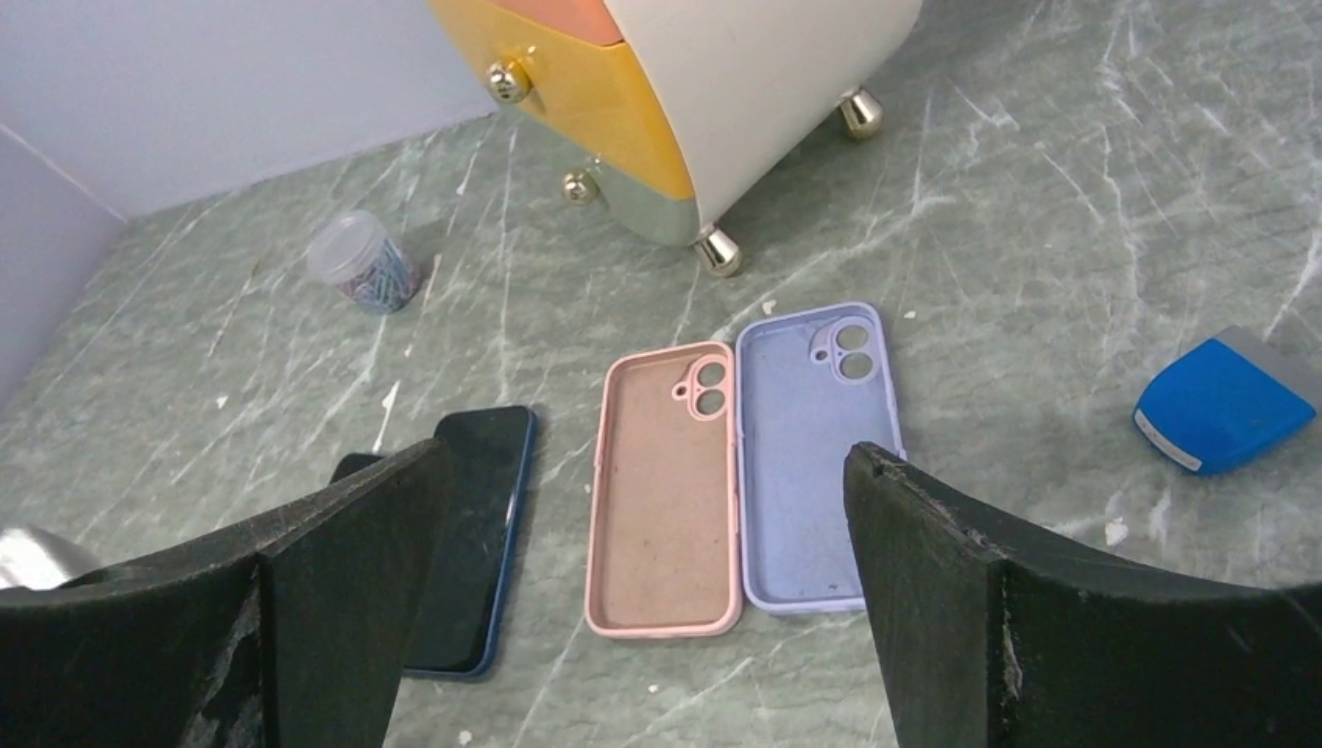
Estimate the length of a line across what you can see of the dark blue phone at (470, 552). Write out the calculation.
Physical size ~ 14.7 cm
Opposite edges: (454, 680), (489, 409)
Size in pixels = sqrt((489 - 454)**2 + (680 - 409)**2) = 273 px
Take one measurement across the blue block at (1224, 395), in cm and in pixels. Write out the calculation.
Physical size ~ 4.5 cm
Opposite edges: (1194, 349), (1263, 452)
Size in pixels = sqrt((1263 - 1194)**2 + (452 - 349)**2) = 124 px
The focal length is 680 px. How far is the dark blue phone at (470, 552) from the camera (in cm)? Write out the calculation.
Distance = focal length * physical size / size in pixels = 680 * 14.7 / 273 = 36.6 cm
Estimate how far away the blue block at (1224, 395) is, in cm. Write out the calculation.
Distance = focal length * physical size / size in pixels = 680 * 4.5 / 124 = 24.7 cm
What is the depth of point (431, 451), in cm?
14.0
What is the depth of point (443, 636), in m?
0.342
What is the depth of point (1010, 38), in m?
0.417
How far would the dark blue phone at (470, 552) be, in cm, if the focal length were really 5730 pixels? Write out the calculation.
Distance = focal length * physical size / size in pixels = 5730 * 14.7 / 273 = 308.5 cm
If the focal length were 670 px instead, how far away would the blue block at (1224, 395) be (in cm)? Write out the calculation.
Distance = focal length * physical size / size in pixels = 670 * 4.5 / 124 = 24.3 cm
